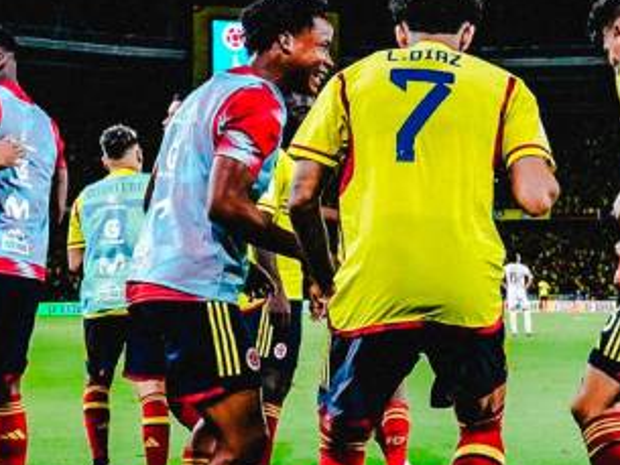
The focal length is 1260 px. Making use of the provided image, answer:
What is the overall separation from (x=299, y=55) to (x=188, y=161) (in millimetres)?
516

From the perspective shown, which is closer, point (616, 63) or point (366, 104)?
point (366, 104)

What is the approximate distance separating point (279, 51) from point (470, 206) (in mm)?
923

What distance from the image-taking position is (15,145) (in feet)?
16.9

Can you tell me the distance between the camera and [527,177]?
3.71 metres

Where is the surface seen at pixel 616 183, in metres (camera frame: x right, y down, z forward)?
(11.80, -1.89, 47.84)

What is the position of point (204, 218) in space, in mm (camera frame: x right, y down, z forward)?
(-349, -46, 4240)

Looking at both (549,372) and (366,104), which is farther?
(549,372)

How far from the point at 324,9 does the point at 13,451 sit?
2.95 metres

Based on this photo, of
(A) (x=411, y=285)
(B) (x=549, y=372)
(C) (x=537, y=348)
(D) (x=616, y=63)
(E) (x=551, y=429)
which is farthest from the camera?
(C) (x=537, y=348)

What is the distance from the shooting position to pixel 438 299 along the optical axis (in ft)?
12.2

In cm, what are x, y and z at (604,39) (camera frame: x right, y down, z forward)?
(109, -71, 461)

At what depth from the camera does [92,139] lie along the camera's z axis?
45867 millimetres

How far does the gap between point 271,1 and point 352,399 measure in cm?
143

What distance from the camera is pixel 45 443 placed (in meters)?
9.73

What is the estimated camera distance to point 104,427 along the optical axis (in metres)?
7.43

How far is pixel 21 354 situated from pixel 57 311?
3552 centimetres

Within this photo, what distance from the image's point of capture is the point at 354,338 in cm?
382

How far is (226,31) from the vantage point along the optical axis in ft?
113

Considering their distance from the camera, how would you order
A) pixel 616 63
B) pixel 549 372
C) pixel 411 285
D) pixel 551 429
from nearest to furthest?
pixel 411 285, pixel 616 63, pixel 551 429, pixel 549 372

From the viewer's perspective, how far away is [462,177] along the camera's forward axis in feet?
12.4

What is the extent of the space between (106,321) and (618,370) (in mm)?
4014

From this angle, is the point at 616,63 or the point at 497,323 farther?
the point at 616,63
